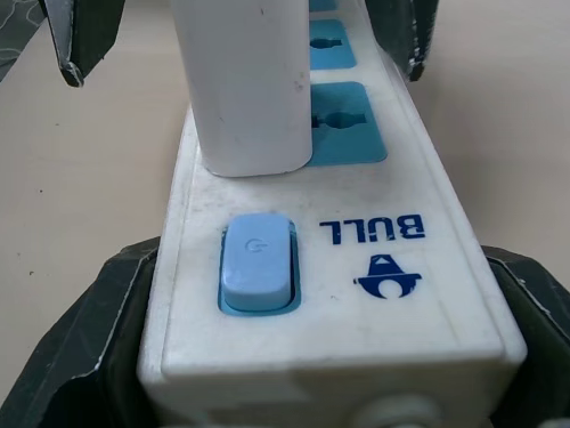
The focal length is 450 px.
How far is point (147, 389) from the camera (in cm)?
6.2
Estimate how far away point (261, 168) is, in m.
0.09
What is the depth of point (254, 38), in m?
0.07
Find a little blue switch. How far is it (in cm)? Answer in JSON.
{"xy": [255, 280], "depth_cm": 6.6}
